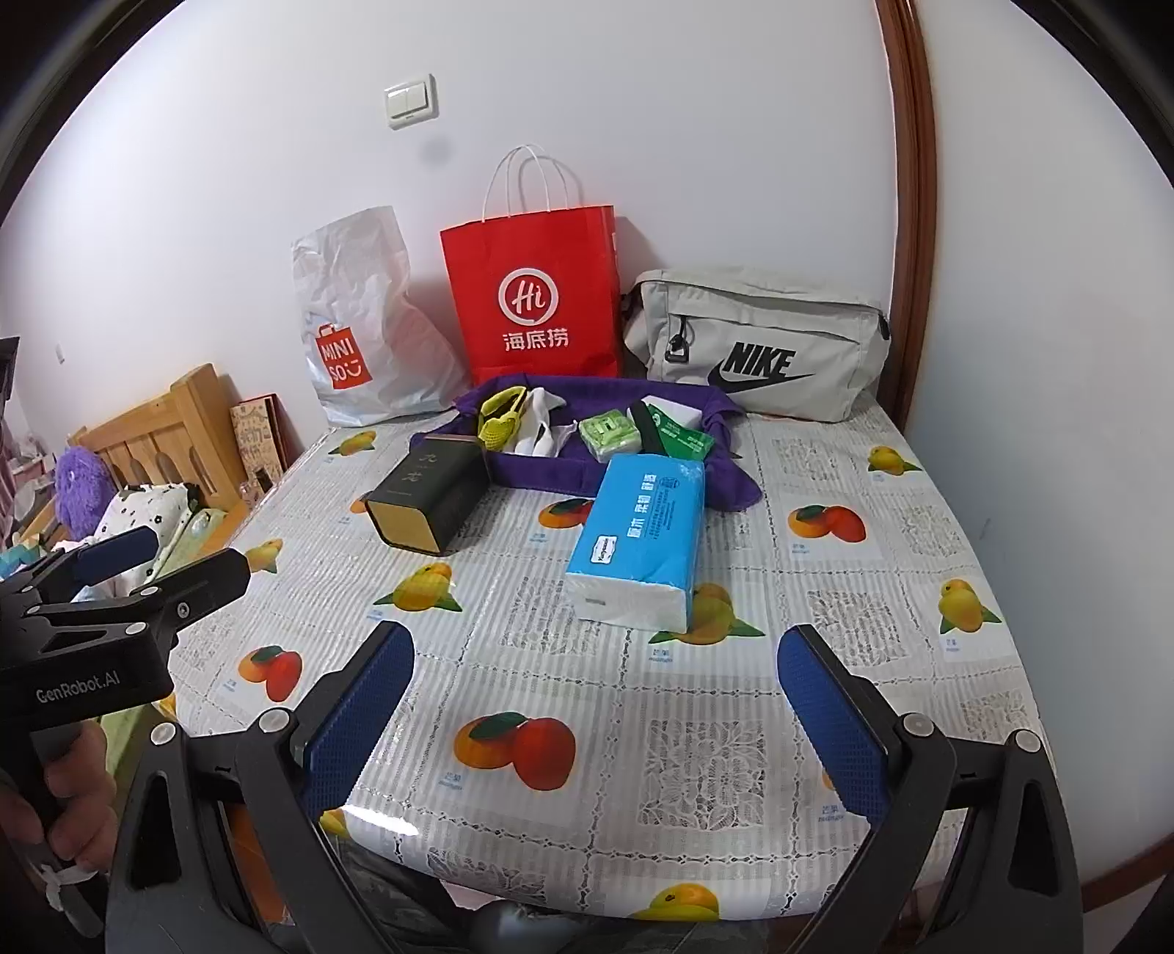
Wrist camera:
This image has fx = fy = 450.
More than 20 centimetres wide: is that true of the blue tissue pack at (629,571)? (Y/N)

N

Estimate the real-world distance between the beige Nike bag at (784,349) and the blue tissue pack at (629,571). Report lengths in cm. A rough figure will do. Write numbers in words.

thirty-nine centimetres

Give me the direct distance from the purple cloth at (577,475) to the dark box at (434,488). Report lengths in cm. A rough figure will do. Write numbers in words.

fifteen centimetres

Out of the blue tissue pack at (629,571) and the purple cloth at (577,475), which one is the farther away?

the purple cloth

